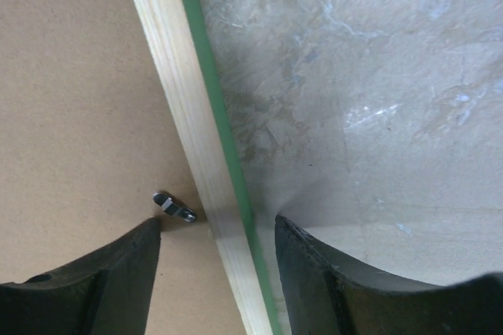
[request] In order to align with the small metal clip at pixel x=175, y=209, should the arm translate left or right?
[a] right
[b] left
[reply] b
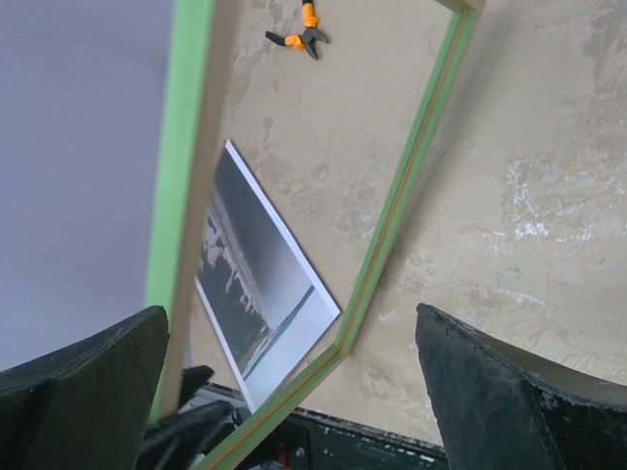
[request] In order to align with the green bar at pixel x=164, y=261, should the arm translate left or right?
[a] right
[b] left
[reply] b
